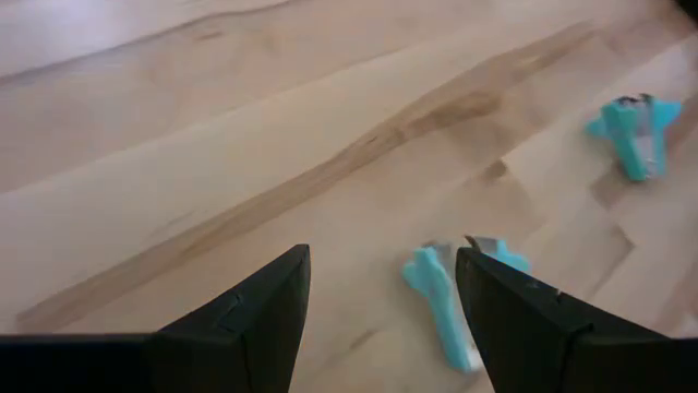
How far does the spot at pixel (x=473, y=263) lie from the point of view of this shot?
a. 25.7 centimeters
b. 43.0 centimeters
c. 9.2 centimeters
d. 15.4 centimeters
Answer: c
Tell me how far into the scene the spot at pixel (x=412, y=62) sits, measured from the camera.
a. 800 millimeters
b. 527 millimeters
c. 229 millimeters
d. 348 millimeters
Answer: c
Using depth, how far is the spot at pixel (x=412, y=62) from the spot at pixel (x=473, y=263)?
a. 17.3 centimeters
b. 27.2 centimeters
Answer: a
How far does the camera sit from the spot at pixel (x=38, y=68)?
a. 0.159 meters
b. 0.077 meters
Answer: a
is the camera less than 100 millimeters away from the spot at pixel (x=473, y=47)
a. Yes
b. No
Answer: b
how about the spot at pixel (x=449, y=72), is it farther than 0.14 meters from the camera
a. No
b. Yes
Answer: b
